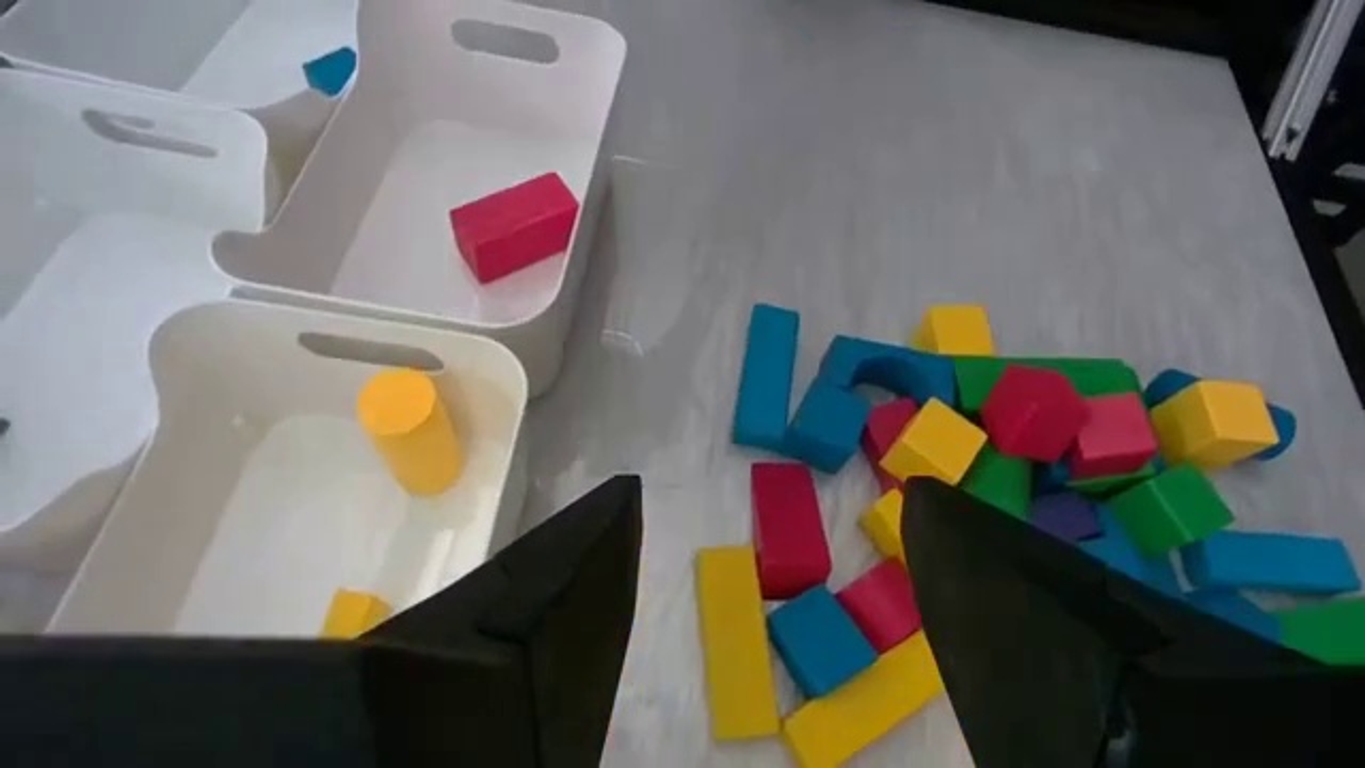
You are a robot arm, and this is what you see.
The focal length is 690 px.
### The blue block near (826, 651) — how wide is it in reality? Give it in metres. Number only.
0.032

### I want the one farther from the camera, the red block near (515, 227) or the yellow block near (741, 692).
red block

